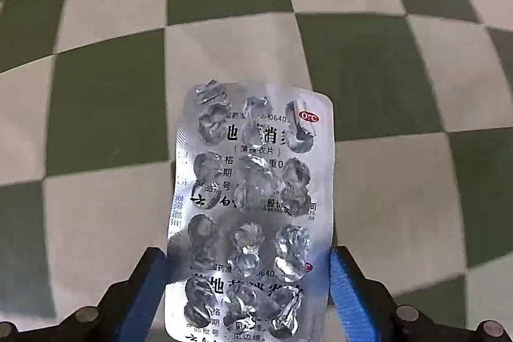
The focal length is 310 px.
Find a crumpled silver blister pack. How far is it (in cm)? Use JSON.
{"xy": [251, 216], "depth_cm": 11.4}
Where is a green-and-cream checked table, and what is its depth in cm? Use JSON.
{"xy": [350, 68], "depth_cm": 17.2}
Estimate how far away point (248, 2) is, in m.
0.18
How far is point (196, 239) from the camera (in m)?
0.11
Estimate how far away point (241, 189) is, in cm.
11.8
